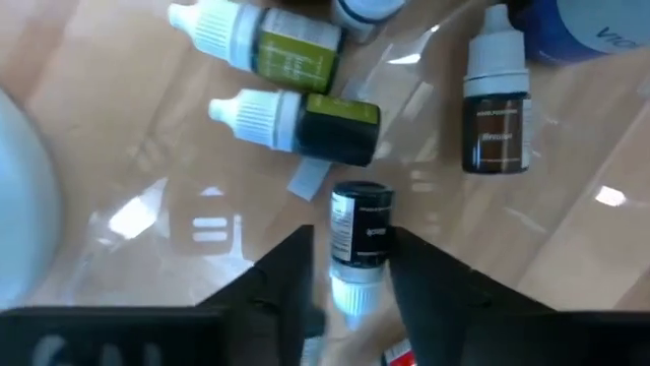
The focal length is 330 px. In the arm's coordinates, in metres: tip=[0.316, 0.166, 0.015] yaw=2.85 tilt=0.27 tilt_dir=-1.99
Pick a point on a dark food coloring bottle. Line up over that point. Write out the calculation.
Dark food coloring bottle: pixel (360, 226)
Going straight down, the gripper lands at: (357, 243)
Offset right in the image ≈ -0.001 m
Offset up in the image ≈ 0.009 m
Image right, in the arm's axes = (cos(yaw), sin(yaw)) = (cos(2.85), sin(2.85)) = (-0.958, 0.287)
Image up, in the arm's axes = (-sin(yaw), cos(yaw)) = (-0.287, -0.958)
Move = offset right · image right + offset up · image up = -0.001 · (-0.958, 0.287) + 0.009 · (-0.287, -0.958) = (-0.002, -0.009) m
Target = tip + move = (0.316, 0.166) + (-0.002, -0.009) = (0.314, 0.157) m
Length of the move = √((-0.002)² + (-0.009)²) = 0.009 m
Already lined up (within 0.02 m)? 0.009 < 0.02, so yes
